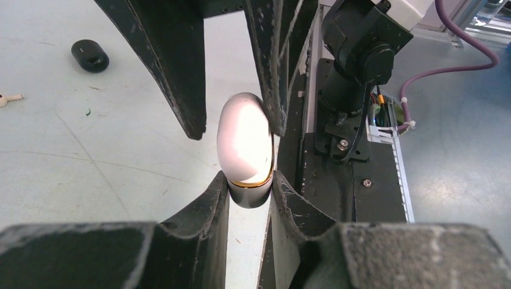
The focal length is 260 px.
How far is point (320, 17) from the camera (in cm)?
53.6
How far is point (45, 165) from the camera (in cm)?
28.5
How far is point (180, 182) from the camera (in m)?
0.290
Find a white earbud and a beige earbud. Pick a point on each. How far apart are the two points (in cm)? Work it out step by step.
White earbud: pixel (243, 136), depth ≈ 11.3 cm
Beige earbud: pixel (15, 97), depth ≈ 33.2 cm
Offset across the image ≈ 31.3 cm
Depth offset = 33.2 - 11.3 = 21.9 cm
Distance = sqrt(offset across the image^2 + depth offset^2) = sqrt(31.3^2 + 21.9^2) = 38.2 cm
